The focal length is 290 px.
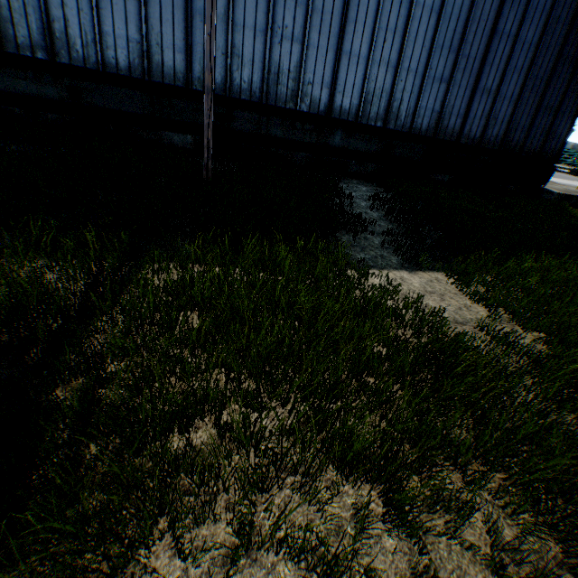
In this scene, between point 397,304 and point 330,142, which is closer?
point 397,304

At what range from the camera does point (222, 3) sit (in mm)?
10281

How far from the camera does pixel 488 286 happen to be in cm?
673

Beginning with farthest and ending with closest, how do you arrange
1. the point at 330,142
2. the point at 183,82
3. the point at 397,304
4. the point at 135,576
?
the point at 330,142
the point at 183,82
the point at 397,304
the point at 135,576

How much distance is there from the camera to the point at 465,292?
6480 mm

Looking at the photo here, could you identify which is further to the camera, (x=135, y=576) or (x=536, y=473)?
(x=536, y=473)

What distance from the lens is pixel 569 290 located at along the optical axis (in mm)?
7098

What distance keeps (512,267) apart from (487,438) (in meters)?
6.26

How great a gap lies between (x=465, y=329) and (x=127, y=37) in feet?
45.1

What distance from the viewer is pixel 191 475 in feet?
8.77

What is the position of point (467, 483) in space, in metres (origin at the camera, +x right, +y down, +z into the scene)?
(1.91, 2.08, 3.09)

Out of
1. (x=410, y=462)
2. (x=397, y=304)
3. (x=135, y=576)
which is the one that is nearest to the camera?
(x=135, y=576)

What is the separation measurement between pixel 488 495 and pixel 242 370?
302 centimetres

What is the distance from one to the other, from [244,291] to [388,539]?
3.35 meters

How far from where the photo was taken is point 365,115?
13.1 metres

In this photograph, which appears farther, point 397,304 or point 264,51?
point 264,51

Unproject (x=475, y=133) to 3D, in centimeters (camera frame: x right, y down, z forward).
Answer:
(959, -801, 1486)

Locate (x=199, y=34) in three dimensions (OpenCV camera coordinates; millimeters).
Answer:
(-3253, -9202, 10461)

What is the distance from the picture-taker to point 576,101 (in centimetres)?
1566

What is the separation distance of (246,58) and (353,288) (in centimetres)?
1099

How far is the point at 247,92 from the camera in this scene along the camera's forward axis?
456 inches

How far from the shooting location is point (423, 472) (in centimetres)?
306

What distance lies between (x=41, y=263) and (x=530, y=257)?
11604 mm
